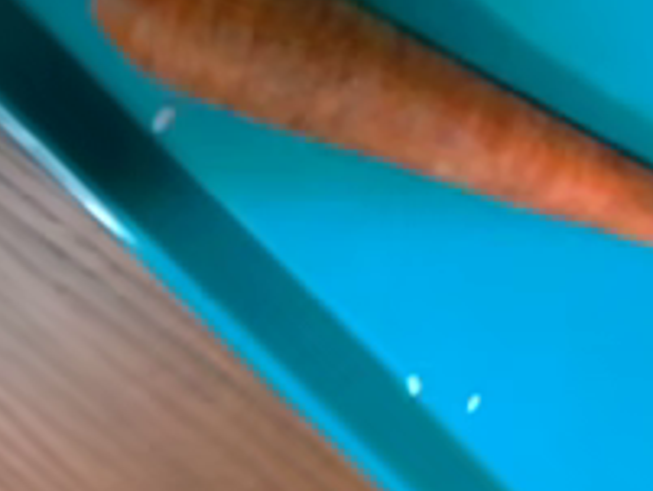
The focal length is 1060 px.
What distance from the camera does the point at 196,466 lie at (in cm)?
25.9

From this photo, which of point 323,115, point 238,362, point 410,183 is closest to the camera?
point 323,115

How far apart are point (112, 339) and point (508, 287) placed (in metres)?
0.090

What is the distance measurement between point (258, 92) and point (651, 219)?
0.272 feet

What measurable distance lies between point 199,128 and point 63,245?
0.042m

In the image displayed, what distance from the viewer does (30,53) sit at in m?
0.201

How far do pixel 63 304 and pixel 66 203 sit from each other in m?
0.025

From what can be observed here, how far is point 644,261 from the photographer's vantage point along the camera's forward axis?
0.228 m

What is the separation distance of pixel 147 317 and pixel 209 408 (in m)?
0.028

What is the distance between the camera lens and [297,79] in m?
0.186

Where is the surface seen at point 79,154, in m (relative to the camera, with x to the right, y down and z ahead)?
(-0.047, -0.017, 0.205)

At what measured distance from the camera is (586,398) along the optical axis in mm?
246

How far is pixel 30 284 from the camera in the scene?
234 mm

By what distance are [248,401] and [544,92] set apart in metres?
0.100

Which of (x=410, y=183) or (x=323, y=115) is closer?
(x=323, y=115)

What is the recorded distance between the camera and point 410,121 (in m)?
0.193

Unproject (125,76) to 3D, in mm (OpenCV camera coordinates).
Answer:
(-39, -33, 208)

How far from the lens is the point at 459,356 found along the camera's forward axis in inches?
9.46

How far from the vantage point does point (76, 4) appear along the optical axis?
0.201m

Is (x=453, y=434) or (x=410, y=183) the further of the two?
(x=453, y=434)

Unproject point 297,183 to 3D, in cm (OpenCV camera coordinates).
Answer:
(-0.6, -1.3, 21.9)

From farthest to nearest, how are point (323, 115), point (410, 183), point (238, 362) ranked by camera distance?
point (238, 362) > point (410, 183) > point (323, 115)
